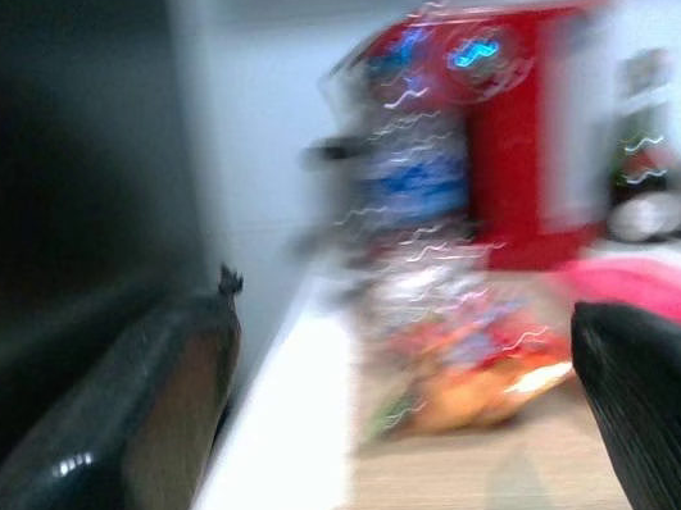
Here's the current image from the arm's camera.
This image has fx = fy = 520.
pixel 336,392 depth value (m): 0.33
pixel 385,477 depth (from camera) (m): 0.24
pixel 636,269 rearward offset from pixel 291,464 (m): 0.05
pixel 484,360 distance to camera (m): 0.26
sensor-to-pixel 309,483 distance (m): 0.24
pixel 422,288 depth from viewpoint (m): 0.38
